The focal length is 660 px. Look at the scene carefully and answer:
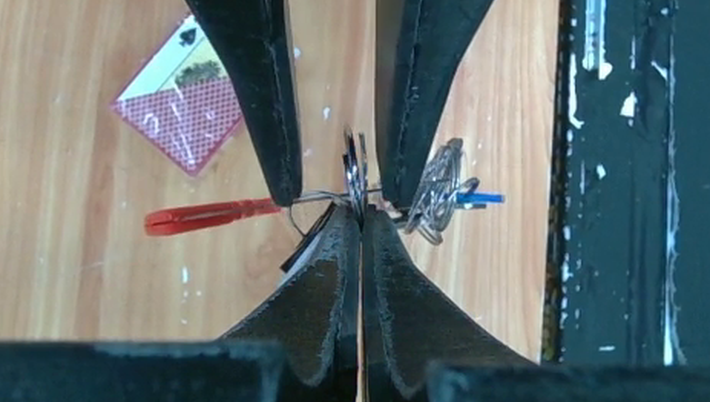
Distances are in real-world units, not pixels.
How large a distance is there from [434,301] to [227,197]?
0.309m

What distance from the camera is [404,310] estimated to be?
3.63 inches

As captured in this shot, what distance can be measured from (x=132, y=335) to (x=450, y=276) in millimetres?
187

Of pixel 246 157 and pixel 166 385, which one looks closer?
pixel 166 385

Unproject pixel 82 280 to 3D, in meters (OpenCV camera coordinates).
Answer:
(-0.158, 0.045, 0.391)

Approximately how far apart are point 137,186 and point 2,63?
0.361 feet

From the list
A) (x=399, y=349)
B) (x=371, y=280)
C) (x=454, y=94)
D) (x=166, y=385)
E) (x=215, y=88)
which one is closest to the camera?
(x=166, y=385)

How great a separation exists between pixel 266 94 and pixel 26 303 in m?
0.342

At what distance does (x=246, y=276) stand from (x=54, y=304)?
11.1cm

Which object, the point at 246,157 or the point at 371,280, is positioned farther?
the point at 246,157

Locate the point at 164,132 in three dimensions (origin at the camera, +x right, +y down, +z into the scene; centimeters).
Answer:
(-10.6, -3.9, 37.1)

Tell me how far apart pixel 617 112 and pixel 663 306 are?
0.119 meters

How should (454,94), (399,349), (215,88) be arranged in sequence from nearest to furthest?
(399,349) → (215,88) → (454,94)

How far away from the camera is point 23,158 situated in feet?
1.283

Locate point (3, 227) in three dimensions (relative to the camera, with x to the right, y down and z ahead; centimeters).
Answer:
(-20.4, 1.5, 39.0)

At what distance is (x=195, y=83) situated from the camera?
372 millimetres

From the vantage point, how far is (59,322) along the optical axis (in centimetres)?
39.1

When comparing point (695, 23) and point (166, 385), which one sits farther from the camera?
point (695, 23)

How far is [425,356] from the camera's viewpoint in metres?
0.076

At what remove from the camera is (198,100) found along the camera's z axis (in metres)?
0.372

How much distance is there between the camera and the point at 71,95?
1.286ft

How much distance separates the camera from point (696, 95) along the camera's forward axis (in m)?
0.398

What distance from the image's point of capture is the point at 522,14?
1.310 ft
